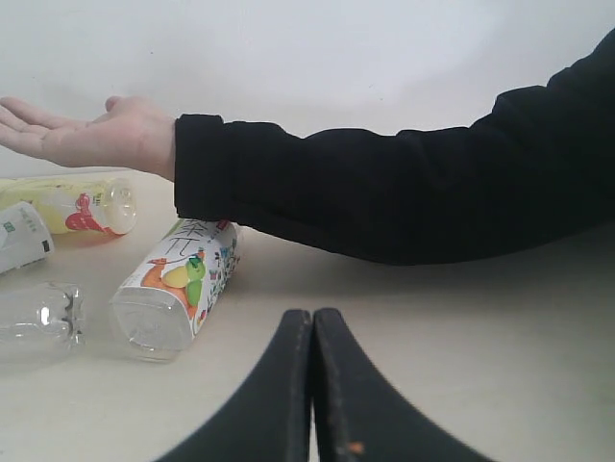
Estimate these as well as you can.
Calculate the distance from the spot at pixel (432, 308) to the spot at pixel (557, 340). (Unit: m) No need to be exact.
About 0.09 m apart.
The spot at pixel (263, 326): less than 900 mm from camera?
yes
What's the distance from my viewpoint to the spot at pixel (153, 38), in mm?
609 mm or so.
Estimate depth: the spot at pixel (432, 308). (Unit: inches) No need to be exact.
16 in from the camera.
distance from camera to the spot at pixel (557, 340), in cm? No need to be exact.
Its depth is about 36 cm.
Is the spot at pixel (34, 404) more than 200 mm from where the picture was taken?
yes
